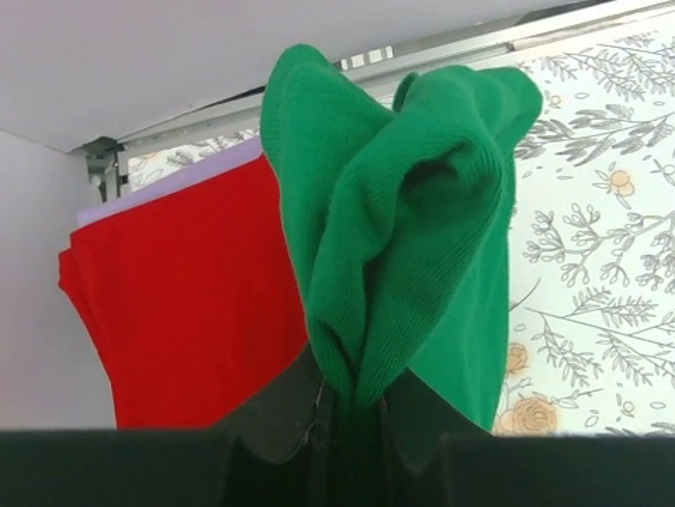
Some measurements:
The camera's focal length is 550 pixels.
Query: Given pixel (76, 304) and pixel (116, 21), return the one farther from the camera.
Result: Pixel (76, 304).
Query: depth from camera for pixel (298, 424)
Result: ~7.9 centimetres.
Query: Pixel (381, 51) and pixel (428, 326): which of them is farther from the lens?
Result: Pixel (381, 51).
